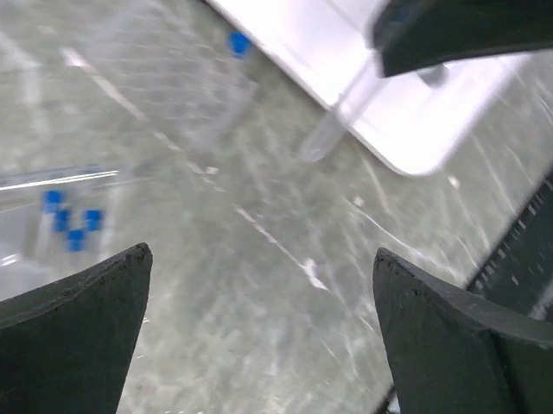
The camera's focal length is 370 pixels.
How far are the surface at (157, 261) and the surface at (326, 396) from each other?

approximately 18.9 centimetres

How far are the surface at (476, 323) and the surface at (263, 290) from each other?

approximately 26.8 centimetres

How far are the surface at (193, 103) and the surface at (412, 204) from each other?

approximately 23.5 centimetres

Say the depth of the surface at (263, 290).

approximately 33.3 centimetres

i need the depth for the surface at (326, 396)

approximately 32.5 centimetres

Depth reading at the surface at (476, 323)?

approximately 7.5 centimetres

